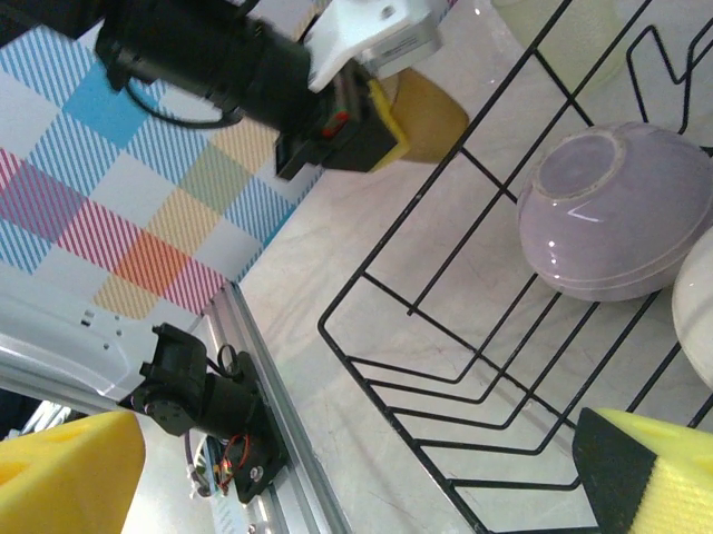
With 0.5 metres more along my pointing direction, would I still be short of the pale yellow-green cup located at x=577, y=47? no
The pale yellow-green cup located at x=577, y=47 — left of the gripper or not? no
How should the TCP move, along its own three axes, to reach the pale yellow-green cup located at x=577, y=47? right: 0.186 metres, then up: 0.079 metres, then forward: 0.341 metres
